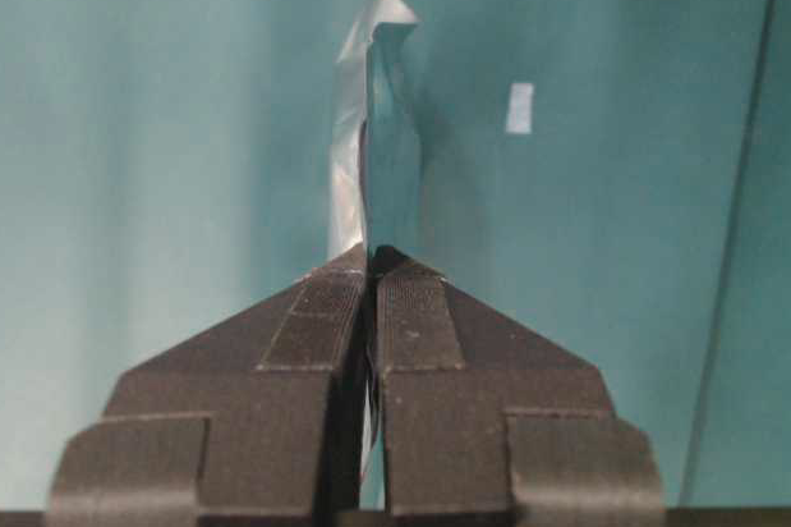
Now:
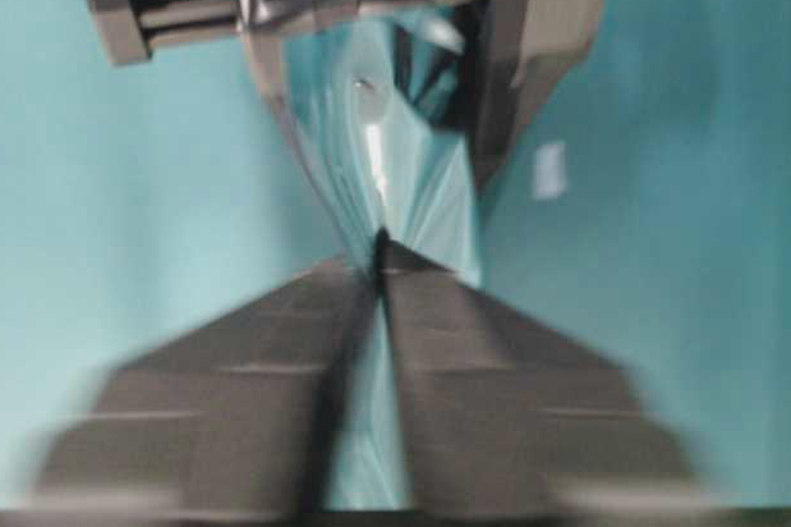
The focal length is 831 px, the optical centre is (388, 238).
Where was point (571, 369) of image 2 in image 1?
on the gripper
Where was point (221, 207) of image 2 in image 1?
[201, 135]
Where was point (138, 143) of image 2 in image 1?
[129, 64]
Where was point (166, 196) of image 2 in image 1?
[150, 118]
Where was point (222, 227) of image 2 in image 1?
[200, 154]
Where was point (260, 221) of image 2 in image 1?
[236, 153]
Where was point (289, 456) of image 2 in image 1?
on the gripper
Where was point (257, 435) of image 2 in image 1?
on the gripper
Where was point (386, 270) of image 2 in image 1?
on the gripper
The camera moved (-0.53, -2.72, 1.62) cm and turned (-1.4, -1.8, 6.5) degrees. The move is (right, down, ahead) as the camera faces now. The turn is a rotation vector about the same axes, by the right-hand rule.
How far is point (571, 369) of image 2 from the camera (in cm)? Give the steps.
Same point in image 1: it moves with the camera, so can't triangulate
Estimated depth ≈ 8.9 cm
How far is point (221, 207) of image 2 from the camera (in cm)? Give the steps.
Same point in image 1: (201, 135)
Lens distortion: small
Corrected for the turn = (201, 135) rotated by (1.4, 1.8, -6.5) degrees = (216, 135)
Shift in y = 135 - 207 = -72 px
Pixels from centre = 135 - 238 = -103 px
Depth = (focal length · move down - pixels from centre · move ahead) / shift = (831 · (-2.72) - (-103) · 1.62) / (-72) = (-2260.32 - (-166.86)) / (-72) = -2093.46 / (-72) = 29.1 cm
